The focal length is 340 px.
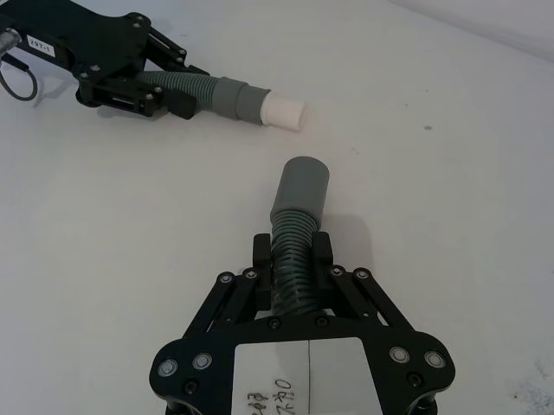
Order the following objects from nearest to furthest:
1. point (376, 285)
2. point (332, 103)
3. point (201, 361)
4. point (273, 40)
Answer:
point (201, 361)
point (376, 285)
point (332, 103)
point (273, 40)

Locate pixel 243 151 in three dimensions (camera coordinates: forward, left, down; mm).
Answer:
(245, 25, -40)

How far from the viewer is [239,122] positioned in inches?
10.33

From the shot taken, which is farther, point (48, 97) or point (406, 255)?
point (48, 97)

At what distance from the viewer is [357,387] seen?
0.093 meters

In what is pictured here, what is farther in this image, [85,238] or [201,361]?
[85,238]

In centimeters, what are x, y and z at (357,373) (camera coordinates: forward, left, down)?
(9.7, -2.2, 4.8)

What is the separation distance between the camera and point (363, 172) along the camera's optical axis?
22.6 centimetres

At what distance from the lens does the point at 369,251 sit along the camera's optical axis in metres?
0.194

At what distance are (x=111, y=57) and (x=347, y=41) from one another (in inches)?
8.09

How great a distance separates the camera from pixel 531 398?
148 millimetres

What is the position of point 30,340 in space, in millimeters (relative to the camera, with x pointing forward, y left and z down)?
(180, 132, 71)

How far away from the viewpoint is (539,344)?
0.160 metres

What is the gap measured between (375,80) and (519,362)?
0.218m

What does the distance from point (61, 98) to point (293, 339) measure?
0.304 metres

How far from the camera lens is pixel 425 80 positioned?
0.275 m

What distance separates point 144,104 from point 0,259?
133 millimetres

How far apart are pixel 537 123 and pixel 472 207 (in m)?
0.098

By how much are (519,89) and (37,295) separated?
36.4 centimetres

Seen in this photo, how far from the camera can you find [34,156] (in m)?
0.258

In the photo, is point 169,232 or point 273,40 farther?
point 273,40

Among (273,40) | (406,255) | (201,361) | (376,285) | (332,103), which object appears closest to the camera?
(201,361)

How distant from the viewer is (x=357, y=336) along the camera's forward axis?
0.109 meters
